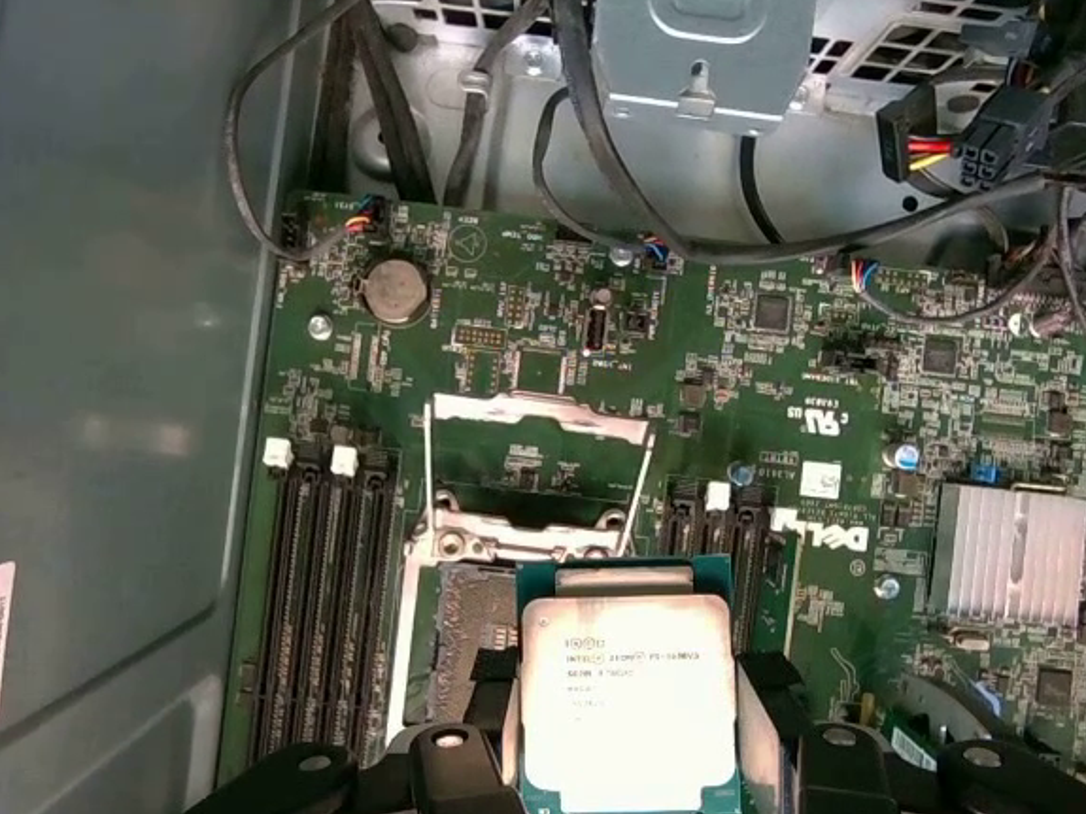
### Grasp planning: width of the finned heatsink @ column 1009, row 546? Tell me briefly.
Approximately 4.7 cm.

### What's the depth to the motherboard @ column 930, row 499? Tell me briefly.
Close to 24.8 cm.

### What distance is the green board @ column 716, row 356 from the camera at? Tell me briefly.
Roughly 24.6 cm from the viewpoint.

